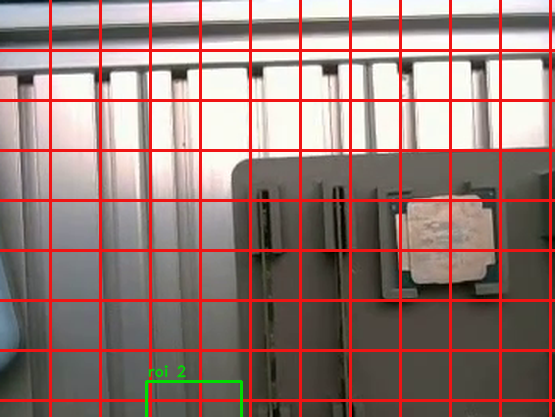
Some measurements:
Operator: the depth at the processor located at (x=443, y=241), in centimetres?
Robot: approx. 30.6 cm
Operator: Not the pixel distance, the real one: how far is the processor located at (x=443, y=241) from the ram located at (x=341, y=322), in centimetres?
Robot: approx. 6.5 cm
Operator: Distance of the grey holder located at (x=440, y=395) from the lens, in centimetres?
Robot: approx. 31.3 cm
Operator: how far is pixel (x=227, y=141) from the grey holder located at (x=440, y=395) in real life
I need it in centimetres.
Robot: approx. 17.2 cm
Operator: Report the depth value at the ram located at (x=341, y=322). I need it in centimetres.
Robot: approx. 31.0 cm
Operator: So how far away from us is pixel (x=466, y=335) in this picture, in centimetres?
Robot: approx. 31.5 cm
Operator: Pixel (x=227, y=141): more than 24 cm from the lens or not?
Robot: yes
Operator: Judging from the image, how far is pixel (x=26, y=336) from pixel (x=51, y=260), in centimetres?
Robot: approx. 4.1 cm
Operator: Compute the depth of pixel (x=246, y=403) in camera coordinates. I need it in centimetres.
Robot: approx. 31.7 cm
